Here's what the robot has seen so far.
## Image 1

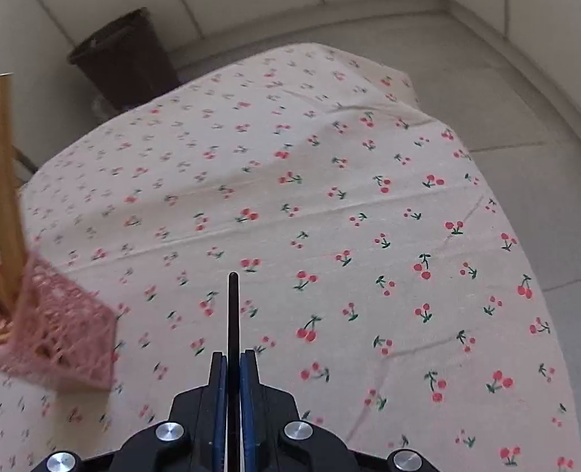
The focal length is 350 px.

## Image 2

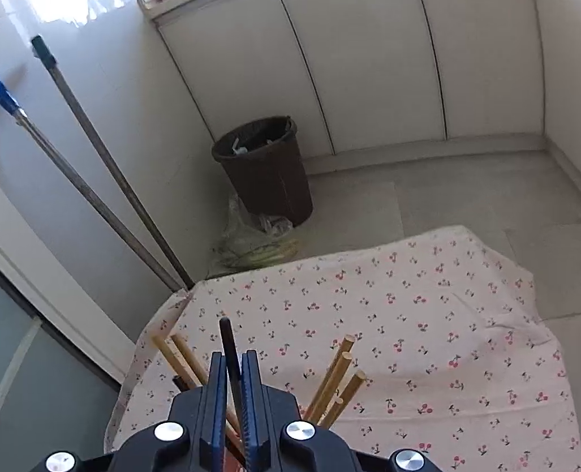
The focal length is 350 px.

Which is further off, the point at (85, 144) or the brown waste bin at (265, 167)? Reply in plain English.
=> Between the point at (85, 144) and the brown waste bin at (265, 167), the more distant from the lens is the brown waste bin at (265, 167).
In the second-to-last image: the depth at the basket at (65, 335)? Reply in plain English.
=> In camera coordinates, the basket at (65, 335) has a depth of 18.7 cm.
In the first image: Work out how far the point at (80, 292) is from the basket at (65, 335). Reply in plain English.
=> The basket at (65, 335) lies at a distance from the point at (80, 292) of about 3.7 cm.
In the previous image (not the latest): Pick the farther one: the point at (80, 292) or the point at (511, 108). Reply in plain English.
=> Of the point at (80, 292) and the point at (511, 108), the camera is farther from the point at (511, 108).
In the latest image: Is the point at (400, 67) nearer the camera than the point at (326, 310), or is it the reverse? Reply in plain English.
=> Between the point at (326, 310) and the point at (400, 67), the nearer to the camera turns out to be the point at (326, 310).
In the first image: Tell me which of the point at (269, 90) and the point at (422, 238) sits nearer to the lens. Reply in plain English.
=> Between the point at (422, 238) and the point at (269, 90), the nearer to the camera turns out to be the point at (422, 238).
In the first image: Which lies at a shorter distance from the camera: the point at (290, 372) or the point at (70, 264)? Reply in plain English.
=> Of the point at (290, 372) and the point at (70, 264), nearest the camera position is the point at (290, 372).
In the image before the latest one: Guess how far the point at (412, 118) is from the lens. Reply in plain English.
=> The distance between the camera and the point at (412, 118) comes out to 30.0 cm.
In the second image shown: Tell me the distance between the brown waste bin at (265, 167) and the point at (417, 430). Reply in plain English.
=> Taking depth into account, the brown waste bin at (265, 167) and the point at (417, 430) are 75.2 cm apart.
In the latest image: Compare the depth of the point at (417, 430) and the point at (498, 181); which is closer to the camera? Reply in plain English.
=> Between the point at (417, 430) and the point at (498, 181), the lens is nearest to the point at (417, 430).
